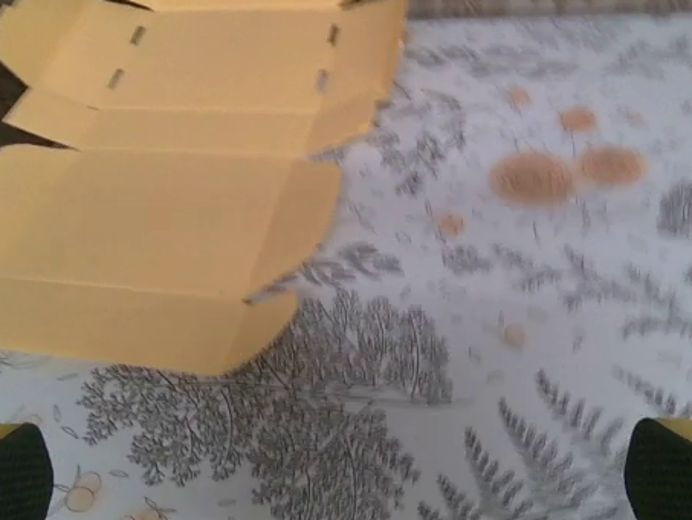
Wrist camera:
Prompt: What distance is the spot at x=686, y=172 from the camera at, in mm? Leave out the unit.
Response: 298

Prompt: Report the depth value at the spot at x=546, y=133. (Unit: mm) Leave out the unit.
Response: 326

Prompt: Who is nearer to the camera, the spot at x=159, y=231 or the spot at x=552, y=474?
Response: spot at x=552, y=474

